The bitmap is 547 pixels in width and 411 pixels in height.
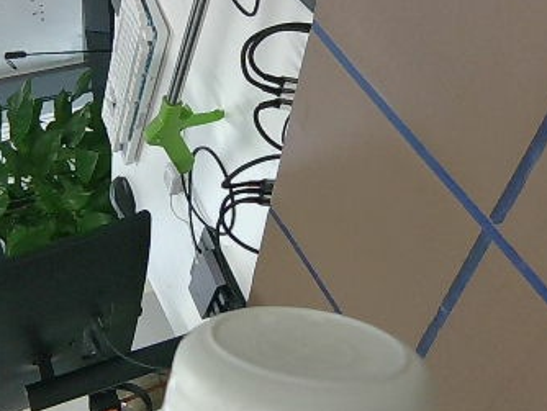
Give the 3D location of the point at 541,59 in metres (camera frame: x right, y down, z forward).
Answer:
(0.153, -0.083, 0.434)

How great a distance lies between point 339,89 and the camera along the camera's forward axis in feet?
2.064

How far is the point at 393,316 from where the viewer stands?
654 mm

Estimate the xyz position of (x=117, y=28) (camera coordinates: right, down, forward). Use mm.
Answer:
(-272, -307, 1303)

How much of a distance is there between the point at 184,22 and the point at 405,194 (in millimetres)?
600

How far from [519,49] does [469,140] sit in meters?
0.079

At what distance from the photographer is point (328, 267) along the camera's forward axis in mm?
735

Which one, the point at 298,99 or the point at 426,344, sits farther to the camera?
the point at 298,99

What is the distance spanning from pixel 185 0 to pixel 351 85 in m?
0.515

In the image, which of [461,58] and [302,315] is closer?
[302,315]

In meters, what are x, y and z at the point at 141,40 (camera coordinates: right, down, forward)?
(-0.208, -0.260, 1.182)

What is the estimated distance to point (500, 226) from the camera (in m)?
0.505

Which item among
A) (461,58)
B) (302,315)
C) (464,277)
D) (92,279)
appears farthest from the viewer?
(92,279)

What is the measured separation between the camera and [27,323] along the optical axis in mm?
1034

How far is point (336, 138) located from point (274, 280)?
25.3 centimetres

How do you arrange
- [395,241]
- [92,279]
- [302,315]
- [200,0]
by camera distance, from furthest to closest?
[92,279] > [200,0] > [395,241] > [302,315]

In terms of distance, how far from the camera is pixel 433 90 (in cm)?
52.4

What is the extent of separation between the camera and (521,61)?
448mm

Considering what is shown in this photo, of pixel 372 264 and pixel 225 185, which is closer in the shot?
pixel 372 264

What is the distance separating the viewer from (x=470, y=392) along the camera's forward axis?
23.06 inches

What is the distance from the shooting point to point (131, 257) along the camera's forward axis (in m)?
1.043

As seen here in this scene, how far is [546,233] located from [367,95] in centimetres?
18.7

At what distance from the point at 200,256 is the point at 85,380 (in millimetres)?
253
